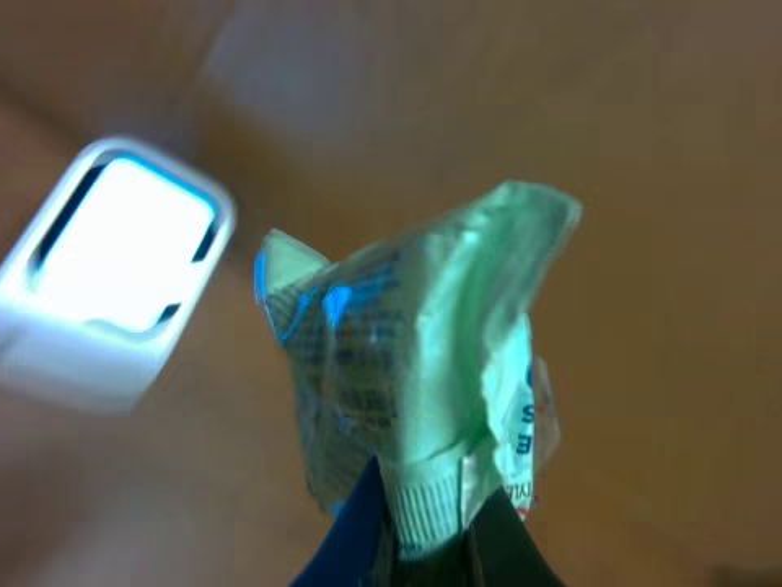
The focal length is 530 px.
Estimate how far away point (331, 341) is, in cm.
9.1
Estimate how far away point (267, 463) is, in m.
0.37
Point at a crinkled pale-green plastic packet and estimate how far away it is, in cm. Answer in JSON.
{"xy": [412, 353], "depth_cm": 7.3}
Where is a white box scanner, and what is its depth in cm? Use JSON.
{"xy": [98, 273], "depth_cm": 27.2}
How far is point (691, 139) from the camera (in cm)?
26.9
